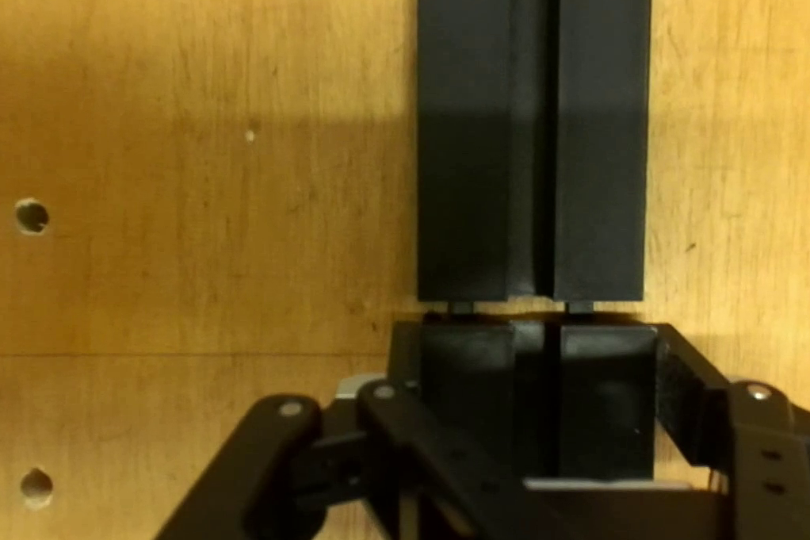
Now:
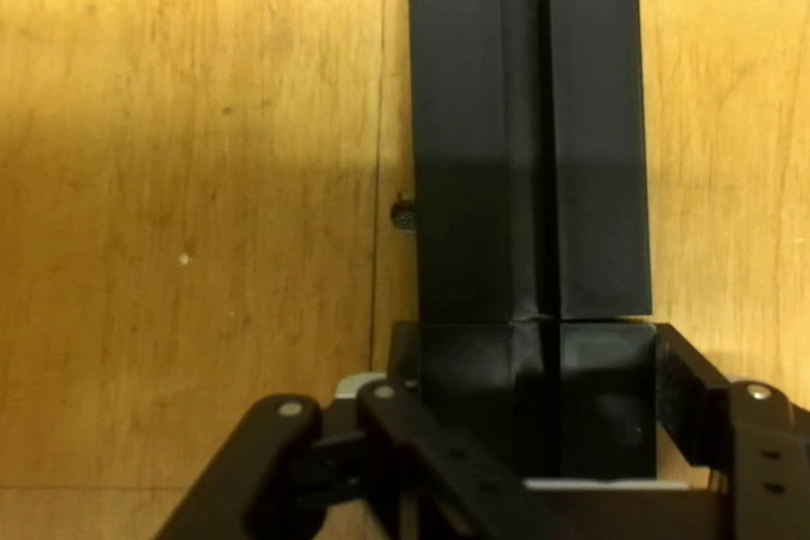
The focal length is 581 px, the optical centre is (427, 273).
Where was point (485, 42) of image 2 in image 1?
out of view
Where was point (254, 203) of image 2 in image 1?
[314, 77]
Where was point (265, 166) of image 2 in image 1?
[324, 40]
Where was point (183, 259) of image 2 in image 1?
[249, 135]
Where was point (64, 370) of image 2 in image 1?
[143, 245]
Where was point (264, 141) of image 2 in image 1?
[322, 14]
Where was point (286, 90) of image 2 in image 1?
out of view
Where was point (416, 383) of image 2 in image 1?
on the gripper
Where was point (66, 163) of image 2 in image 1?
[131, 42]
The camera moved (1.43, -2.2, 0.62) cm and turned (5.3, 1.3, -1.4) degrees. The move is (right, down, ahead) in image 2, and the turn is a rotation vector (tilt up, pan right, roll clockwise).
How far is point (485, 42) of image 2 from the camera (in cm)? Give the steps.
Same point in image 1: out of view, so can't triangulate
Depth ~ 15.5 cm
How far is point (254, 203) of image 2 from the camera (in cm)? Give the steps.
Same point in image 1: (314, 77)
Lens distortion: small
Without the rotation = (314, 77) rotated by (-5.3, -1.3, 1.4) degrees = (308, 132)
Disparity in y = 132 - 203 = -71 px
Pixels from centre = 132 - 273 = -141 px
Depth = (focal length * move down - pixels from centre * move ahead) / disparity = (581 * (-2.2) - (-141) * 0.62) / (-71) = (-1278.2 - (-87.42)) / (-71) = -1190.78 / (-71) = 16.8 cm
